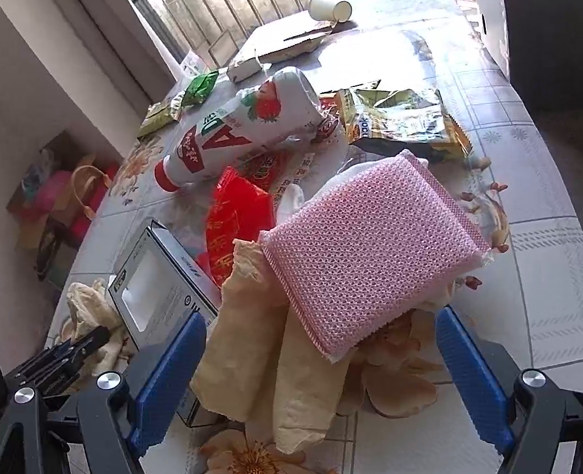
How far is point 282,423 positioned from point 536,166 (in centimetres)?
24.9

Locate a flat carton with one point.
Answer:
(284, 40)

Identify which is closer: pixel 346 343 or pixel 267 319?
pixel 346 343

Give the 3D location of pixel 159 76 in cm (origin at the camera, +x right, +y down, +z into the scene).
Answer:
(-53.7, -62.5, 113.8)

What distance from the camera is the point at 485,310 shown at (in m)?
0.167

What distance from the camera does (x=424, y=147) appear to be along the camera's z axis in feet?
0.747

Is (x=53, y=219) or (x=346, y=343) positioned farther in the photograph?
(x=53, y=219)

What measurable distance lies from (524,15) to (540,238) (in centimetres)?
76.2

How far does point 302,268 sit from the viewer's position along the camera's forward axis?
17.3 cm

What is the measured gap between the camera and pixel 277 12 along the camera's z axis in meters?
1.848

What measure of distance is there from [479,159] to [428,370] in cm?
16.5

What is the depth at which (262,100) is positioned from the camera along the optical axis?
0.932ft

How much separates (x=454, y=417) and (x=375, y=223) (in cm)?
11.6

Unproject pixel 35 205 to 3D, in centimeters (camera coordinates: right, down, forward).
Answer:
(-103.1, -11.3, 103.0)

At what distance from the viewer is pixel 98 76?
1015 millimetres

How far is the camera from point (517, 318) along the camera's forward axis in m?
0.154

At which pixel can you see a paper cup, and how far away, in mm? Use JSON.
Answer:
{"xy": [330, 7], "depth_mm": 569}

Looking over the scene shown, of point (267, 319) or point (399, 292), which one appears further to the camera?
point (267, 319)

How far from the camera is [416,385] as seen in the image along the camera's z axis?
0.530ft
